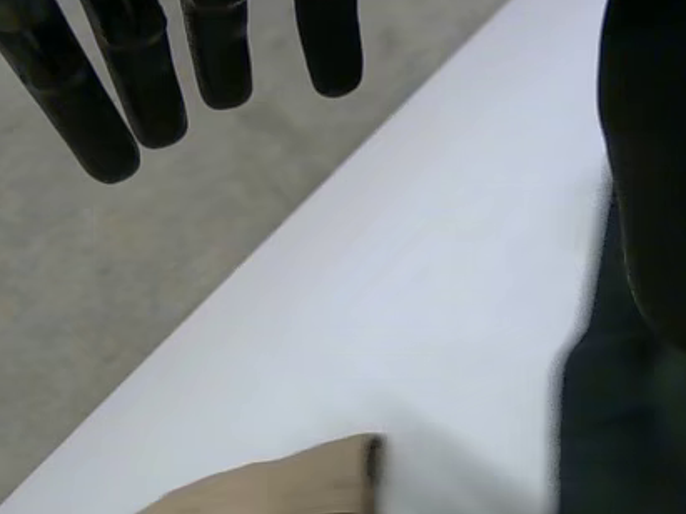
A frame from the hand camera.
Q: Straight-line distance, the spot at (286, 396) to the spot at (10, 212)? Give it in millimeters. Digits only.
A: 348
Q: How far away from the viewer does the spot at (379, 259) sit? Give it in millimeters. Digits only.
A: 544
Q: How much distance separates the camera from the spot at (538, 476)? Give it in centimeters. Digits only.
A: 30.1
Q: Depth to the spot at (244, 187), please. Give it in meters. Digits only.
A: 0.744
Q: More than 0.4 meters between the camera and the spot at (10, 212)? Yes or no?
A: yes
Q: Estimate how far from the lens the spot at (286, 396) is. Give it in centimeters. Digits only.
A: 47.7
